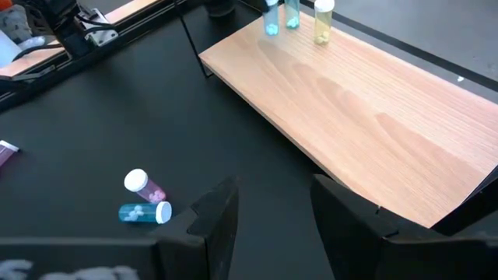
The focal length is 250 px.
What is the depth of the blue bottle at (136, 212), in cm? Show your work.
Physical size ≈ 6.7 cm
Edges: (118, 212), (171, 212)
Size in pixels = 171 - 118 = 53 px
Depth = focal length × physical size / size in pixels = 250 × 6.7 / 53 = 31.6 cm
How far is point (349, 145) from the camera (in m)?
0.283
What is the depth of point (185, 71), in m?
0.479
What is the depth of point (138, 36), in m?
0.580
